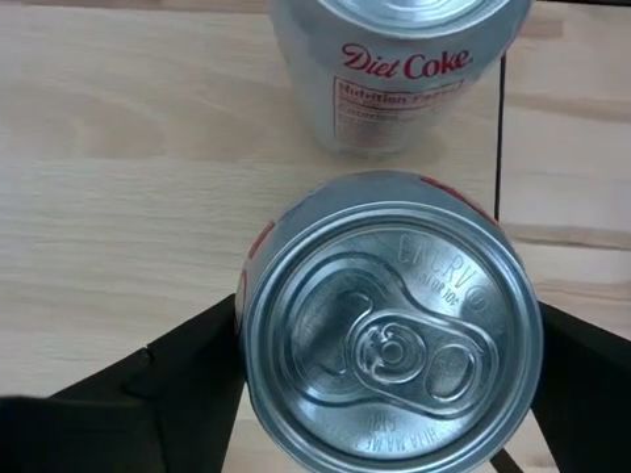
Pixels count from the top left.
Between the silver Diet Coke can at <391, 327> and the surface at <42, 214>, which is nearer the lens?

The silver Diet Coke can at <391, 327>, it seems.

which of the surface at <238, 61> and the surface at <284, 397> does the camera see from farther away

The farther one is the surface at <238, 61>.

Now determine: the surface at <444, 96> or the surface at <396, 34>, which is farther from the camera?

The surface at <444, 96> is further away.

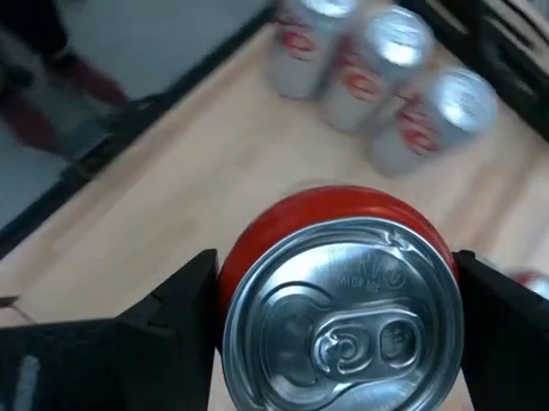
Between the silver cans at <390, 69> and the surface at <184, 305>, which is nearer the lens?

The surface at <184, 305>, it seems.

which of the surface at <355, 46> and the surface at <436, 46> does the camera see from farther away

The farther one is the surface at <436, 46>.

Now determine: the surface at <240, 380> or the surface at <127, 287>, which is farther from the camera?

The surface at <127, 287> is further away.

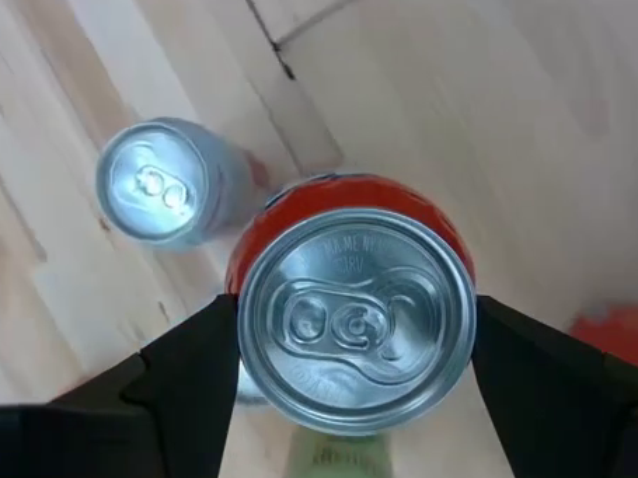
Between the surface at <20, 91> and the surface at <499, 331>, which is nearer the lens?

The surface at <499, 331>, it seems.

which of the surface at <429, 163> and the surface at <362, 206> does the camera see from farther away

The farther one is the surface at <429, 163>.

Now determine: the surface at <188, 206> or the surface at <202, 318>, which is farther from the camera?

The surface at <188, 206> is further away.

